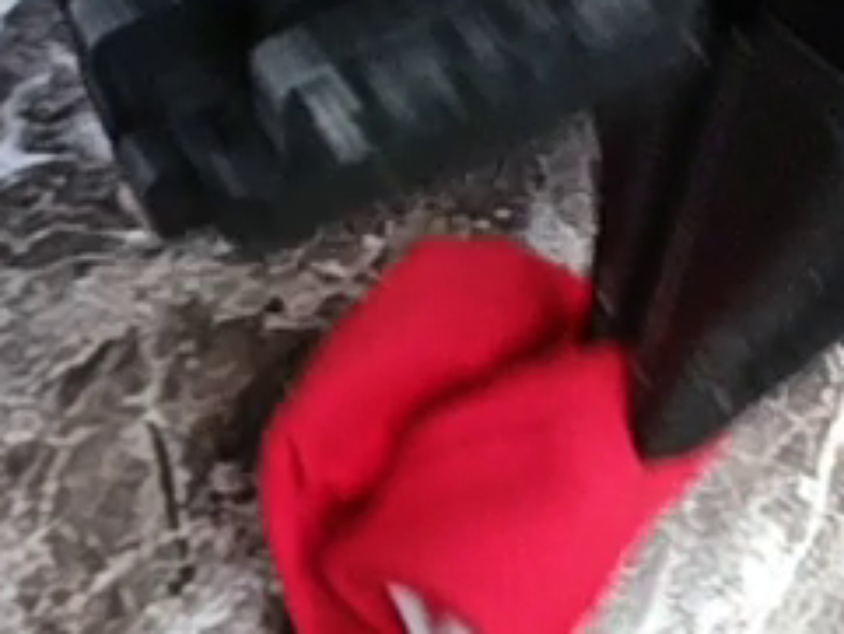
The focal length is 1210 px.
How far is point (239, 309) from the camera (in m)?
0.191
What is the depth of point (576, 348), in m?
0.181
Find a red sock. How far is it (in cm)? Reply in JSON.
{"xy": [453, 464], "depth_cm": 16.7}
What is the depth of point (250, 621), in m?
0.171
